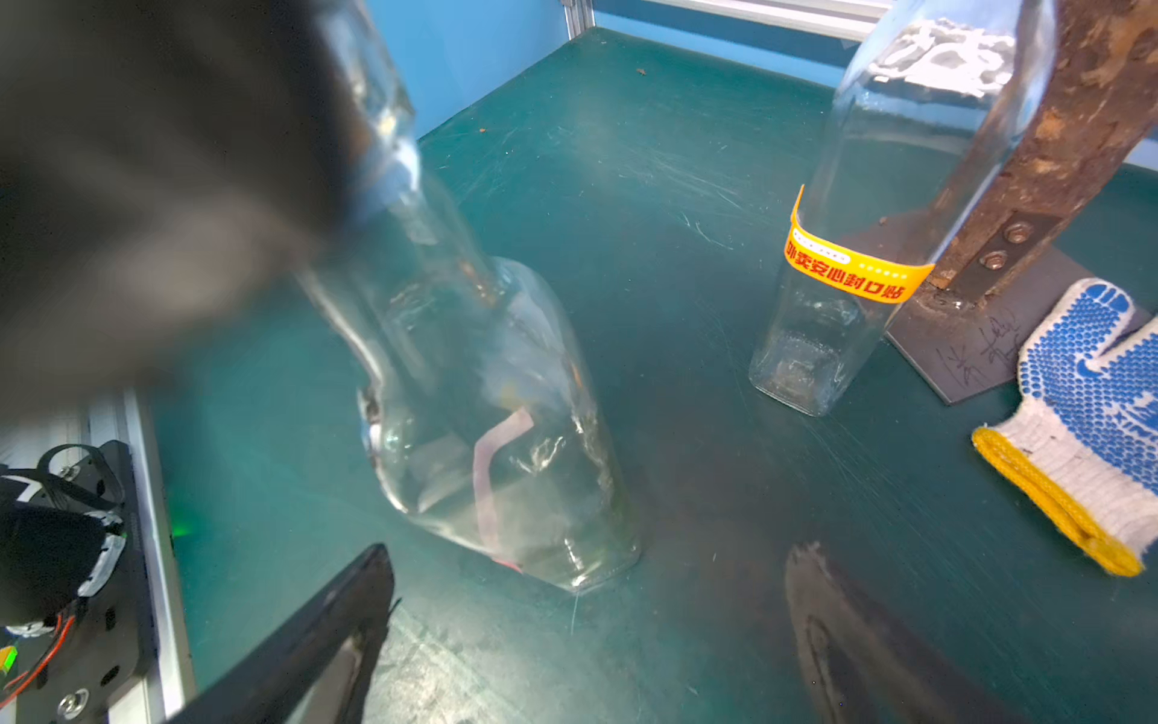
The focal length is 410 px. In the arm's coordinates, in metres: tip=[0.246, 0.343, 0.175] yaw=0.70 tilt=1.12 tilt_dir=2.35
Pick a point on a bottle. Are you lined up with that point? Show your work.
Bottle: pixel (947, 76)
Going straight down, the gripper lands at: (629, 627)
Offset right in the picture ~ 0.117 m
Offset up in the picture ~ 0.117 m
Picture right, in the arm's axes = (cos(yaw), sin(yaw)) = (cos(0.70), sin(0.70)) = (0.765, 0.644)
Picture up, in the arm's axes = (-sin(yaw), cos(yaw)) = (-0.644, 0.765)
Move = offset right * picture right + offset up * picture up = 0.117 * (0.765, 0.644) + 0.117 * (-0.644, 0.765) = (0.014, 0.165) m
Goal = tip + move = (0.246, 0.343) + (0.014, 0.165) = (0.260, 0.508) m
Distance to move = sqrt(0.014**2 + 0.165**2) = 0.166 m
Lined up (within 0.02 m)? 0.166 >= 0.02, so no
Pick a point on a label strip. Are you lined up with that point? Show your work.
Label strip: pixel (862, 275)
Going straight down, the gripper lands at: (629, 627)
Offset right in the picture ~ 0.117 m
Offset up in the picture ~ 0.112 m
Picture right, in the arm's axes = (cos(yaw), sin(yaw)) = (cos(0.70), sin(0.70)) = (0.765, 0.644)
Picture up, in the arm's axes = (-sin(yaw), cos(yaw)) = (-0.644, 0.765)
Move = offset right * picture right + offset up * picture up = 0.117 * (0.765, 0.644) + 0.112 * (-0.644, 0.765) = (0.017, 0.161) m
Goal = tip + move = (0.246, 0.343) + (0.017, 0.161) = (0.263, 0.504) m
Distance to move = sqrt(0.017**2 + 0.161**2) = 0.162 m
Lined up (within 0.02 m)? 0.162 >= 0.02, so no
